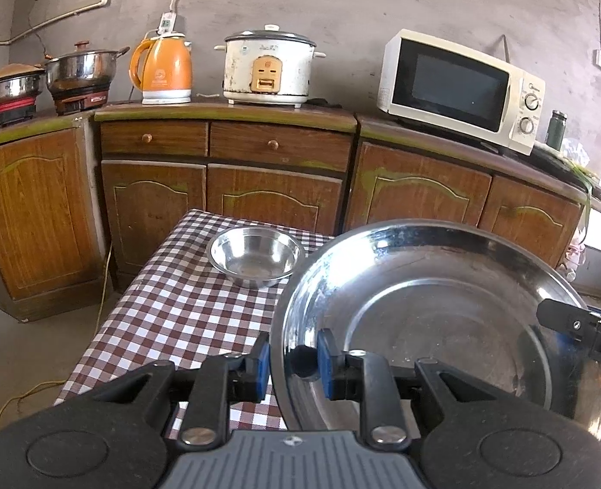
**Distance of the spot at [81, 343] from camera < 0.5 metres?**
Nope

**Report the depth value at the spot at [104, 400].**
0.07 metres

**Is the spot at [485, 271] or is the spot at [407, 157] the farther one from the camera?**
The spot at [407, 157]

